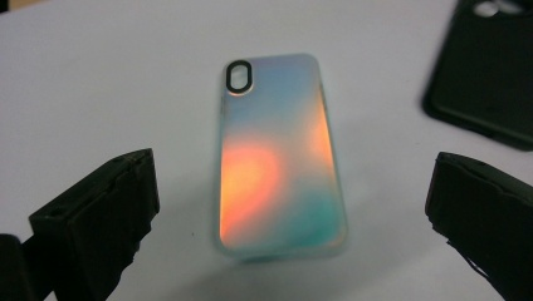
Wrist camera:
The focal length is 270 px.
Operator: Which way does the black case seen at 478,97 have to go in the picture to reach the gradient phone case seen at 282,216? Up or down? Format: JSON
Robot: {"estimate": "down"}
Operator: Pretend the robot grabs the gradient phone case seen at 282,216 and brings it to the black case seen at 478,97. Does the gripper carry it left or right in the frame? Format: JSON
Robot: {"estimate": "right"}
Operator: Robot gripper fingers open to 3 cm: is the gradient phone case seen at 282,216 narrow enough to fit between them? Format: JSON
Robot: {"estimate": false}
